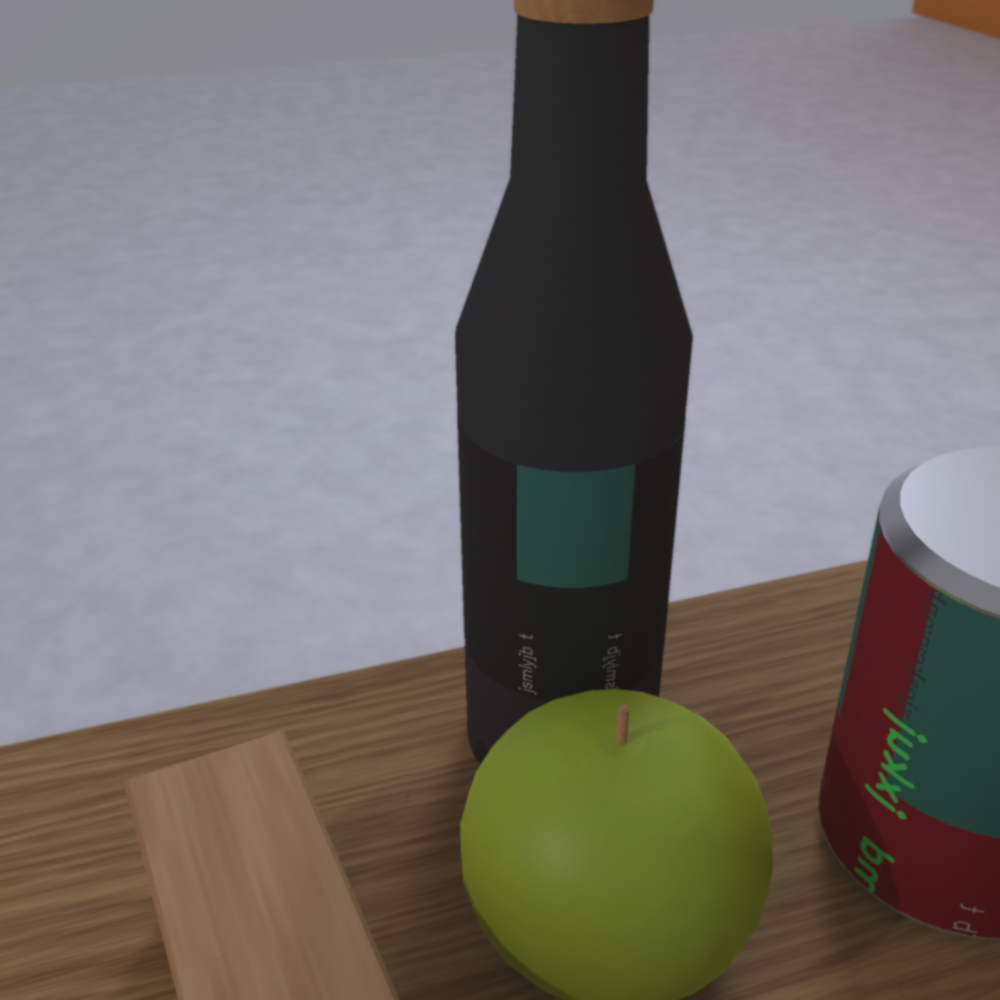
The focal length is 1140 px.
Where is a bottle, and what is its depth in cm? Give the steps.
Position in the image: (570, 384)
Endpoints: (456, 382), (688, 382)
Size in the image = 688 - 456 = 232 px
Real size ≈ 5.7 cm
Distance from the camera = focal length × real size / size in the image = 1140 × 5.7 / 232 = 28.0 cm
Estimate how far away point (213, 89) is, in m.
3.94
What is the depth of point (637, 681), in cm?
32.3
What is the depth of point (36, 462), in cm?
187.7
